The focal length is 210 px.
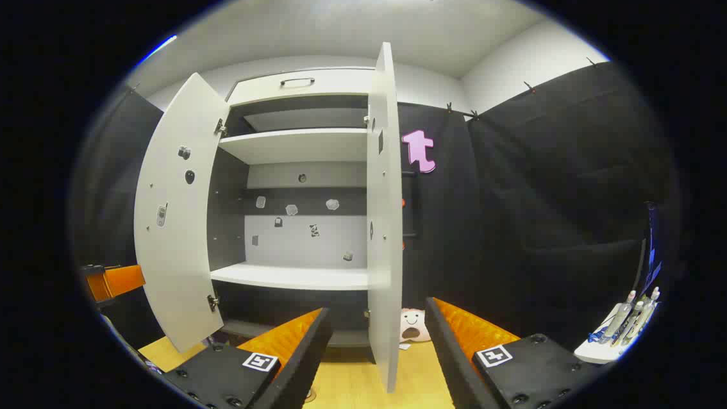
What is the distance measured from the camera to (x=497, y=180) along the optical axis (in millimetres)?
1001

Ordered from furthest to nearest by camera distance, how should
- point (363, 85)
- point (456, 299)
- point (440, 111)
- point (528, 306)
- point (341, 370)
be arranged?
1. point (440, 111)
2. point (456, 299)
3. point (528, 306)
4. point (363, 85)
5. point (341, 370)

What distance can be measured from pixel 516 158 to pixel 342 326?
123.5cm

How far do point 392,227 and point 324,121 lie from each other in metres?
0.70

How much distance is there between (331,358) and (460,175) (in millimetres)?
1192

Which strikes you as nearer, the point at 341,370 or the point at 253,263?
the point at 341,370

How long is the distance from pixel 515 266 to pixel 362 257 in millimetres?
828

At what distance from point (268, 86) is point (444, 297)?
1.38m

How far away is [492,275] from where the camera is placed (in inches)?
37.29

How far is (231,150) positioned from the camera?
603mm

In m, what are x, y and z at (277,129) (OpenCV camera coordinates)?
(-0.383, -0.384, 0.807)

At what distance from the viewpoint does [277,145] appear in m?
0.63

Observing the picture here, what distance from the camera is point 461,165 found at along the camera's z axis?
43.14 inches

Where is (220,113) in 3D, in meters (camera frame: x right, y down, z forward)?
(-0.463, -0.342, 0.479)

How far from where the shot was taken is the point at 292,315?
61.4 centimetres

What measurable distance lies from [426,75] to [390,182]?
234.1 centimetres

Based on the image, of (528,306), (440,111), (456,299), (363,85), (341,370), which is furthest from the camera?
(440,111)

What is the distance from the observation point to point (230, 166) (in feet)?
2.07

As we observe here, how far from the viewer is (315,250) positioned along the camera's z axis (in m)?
0.80

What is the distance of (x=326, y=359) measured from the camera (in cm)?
49.3

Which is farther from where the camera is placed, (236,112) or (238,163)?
(238,163)

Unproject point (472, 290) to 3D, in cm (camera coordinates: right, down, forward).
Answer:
(63.8, 56.2, 97.3)
